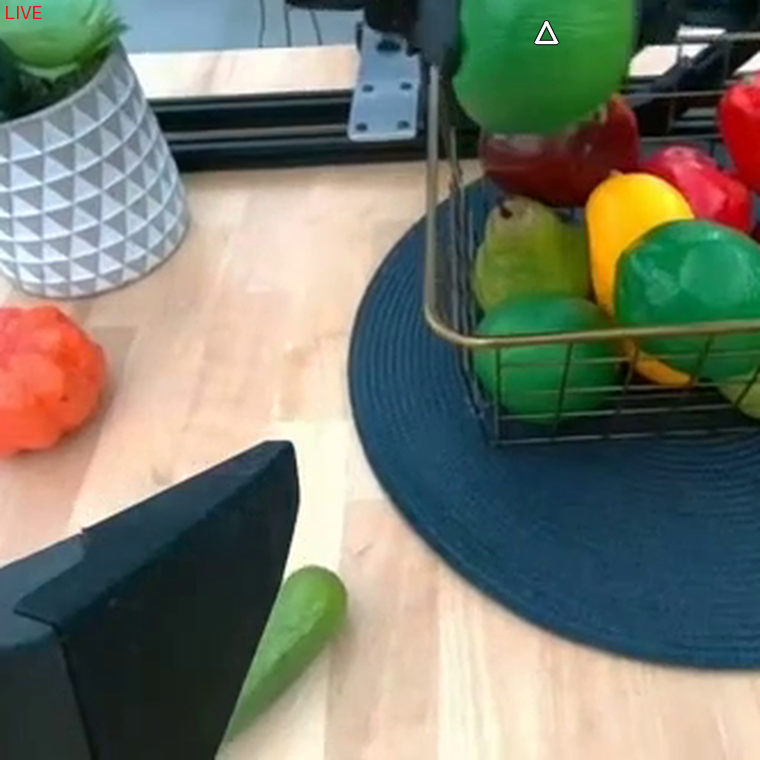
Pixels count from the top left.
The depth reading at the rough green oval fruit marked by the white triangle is one hundred eighty-eight millimetres.
